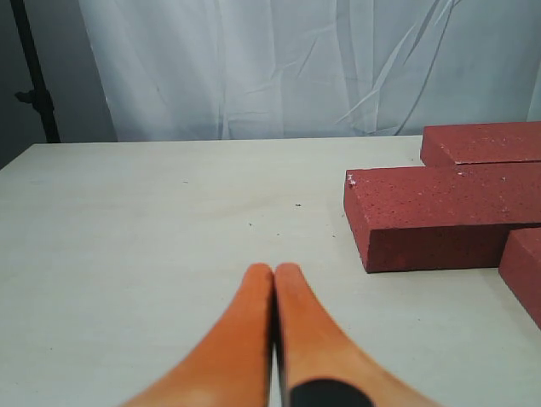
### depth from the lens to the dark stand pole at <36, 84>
Around 0.664 metres.

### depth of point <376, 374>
Around 0.068 metres.

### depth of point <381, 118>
Around 0.720 metres.

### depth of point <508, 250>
Around 0.384 metres.

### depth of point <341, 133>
Around 0.735 metres.

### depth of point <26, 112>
Around 0.721 metres.

